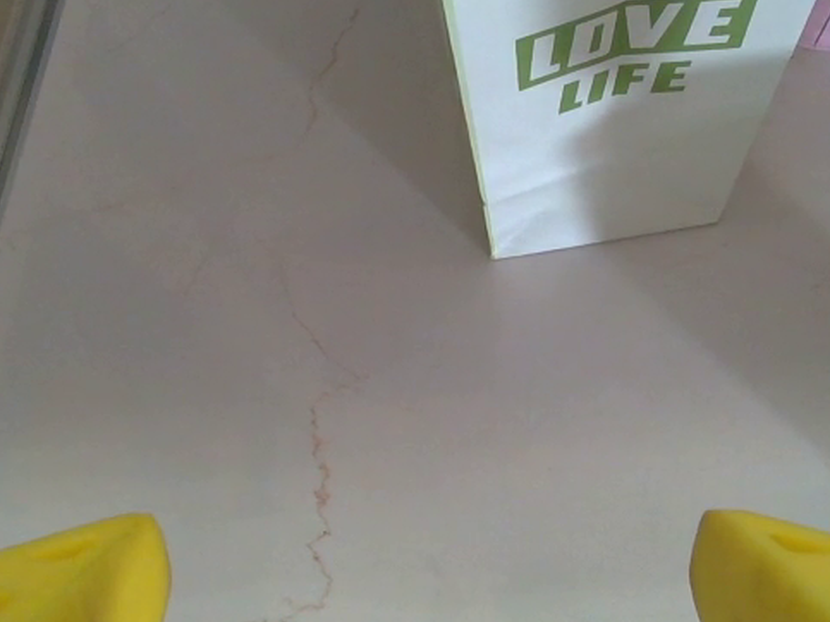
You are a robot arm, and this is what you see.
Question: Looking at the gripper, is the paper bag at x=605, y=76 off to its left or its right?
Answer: right

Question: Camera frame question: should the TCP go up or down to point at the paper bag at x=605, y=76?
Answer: up

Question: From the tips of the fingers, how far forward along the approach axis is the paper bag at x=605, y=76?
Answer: ~17.2 cm

